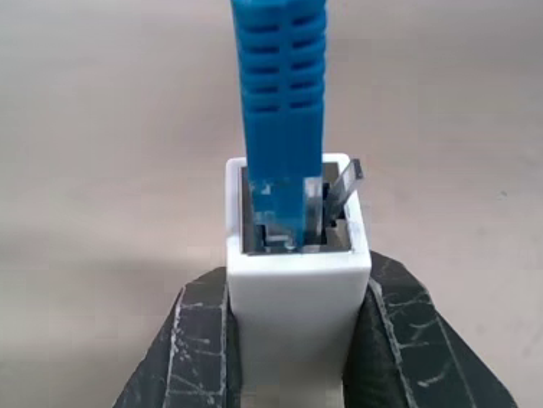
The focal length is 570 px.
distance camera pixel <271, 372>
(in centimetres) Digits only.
8.5

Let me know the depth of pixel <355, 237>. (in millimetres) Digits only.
77

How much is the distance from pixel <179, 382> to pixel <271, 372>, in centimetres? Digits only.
2.4

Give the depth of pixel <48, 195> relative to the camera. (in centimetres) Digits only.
13.1

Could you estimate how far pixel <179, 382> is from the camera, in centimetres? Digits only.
6.3

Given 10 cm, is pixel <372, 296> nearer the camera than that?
yes

